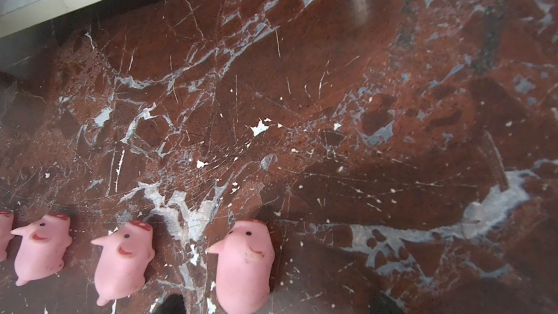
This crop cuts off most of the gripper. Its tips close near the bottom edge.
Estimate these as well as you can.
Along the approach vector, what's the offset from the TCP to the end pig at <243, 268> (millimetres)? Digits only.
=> 39
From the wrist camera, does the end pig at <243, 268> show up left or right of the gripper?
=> left
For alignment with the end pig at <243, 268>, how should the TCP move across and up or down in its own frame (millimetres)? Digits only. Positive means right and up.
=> -14, -26
